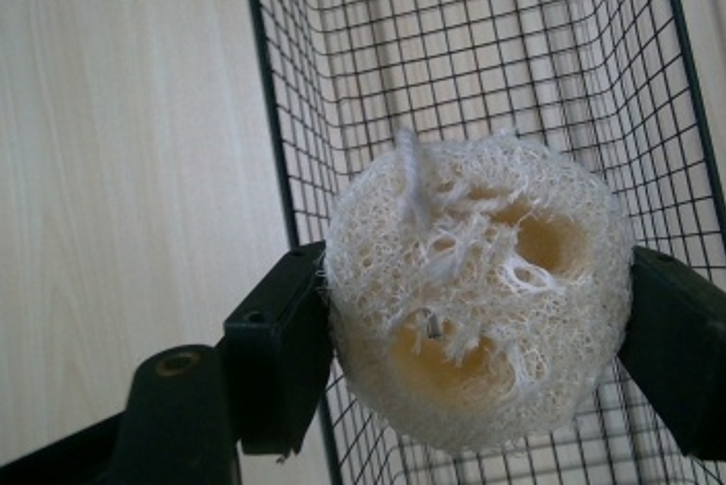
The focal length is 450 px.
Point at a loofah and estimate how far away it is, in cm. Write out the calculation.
Location: (477, 256)
Edge pixels: (474, 449), (480, 141)
Apparent size = sqrt((480 - 474)^2 + (449 - 141)^2) = 308 px
True size: about 5.0 cm
Depth = focal length * true size / apparent size = 450 * 5.0 / 308 = 7.3 cm
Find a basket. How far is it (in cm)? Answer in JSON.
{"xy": [564, 67], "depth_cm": 22.9}
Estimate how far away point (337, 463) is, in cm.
15.4
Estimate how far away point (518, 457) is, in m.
0.226
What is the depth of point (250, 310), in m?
0.069
